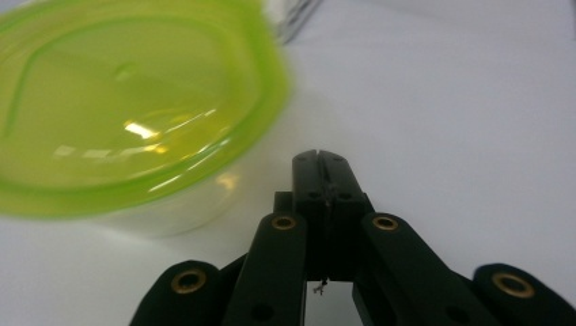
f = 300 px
The range from the camera to pixel column 344, row 188 is 8.4 cm.
The range from the camera to pixel column 303, row 79 is 18.0 cm.
The range from the camera to pixel column 93, row 281 is 11.5 cm.
The range from the camera to pixel column 76, row 295 is 11.2 cm.
The range from the camera to pixel column 181, row 30 is 19.6 cm.
